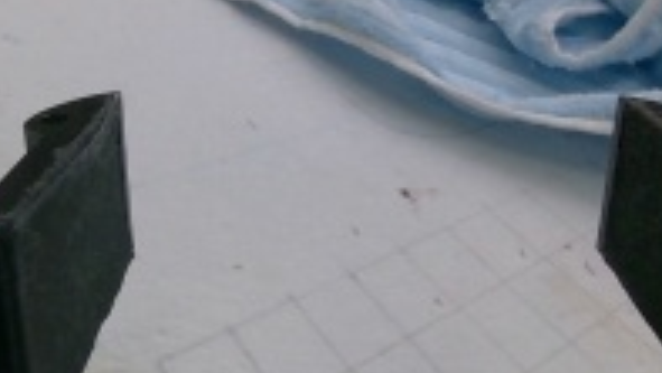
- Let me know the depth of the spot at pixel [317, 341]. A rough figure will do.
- 18 centimetres
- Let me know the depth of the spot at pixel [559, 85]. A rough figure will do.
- 31 centimetres
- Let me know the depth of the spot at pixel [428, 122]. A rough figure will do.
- 27 centimetres
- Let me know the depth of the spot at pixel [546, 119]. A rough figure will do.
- 27 centimetres
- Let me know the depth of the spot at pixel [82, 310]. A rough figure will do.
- 9 centimetres
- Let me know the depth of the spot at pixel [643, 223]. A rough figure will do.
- 10 centimetres
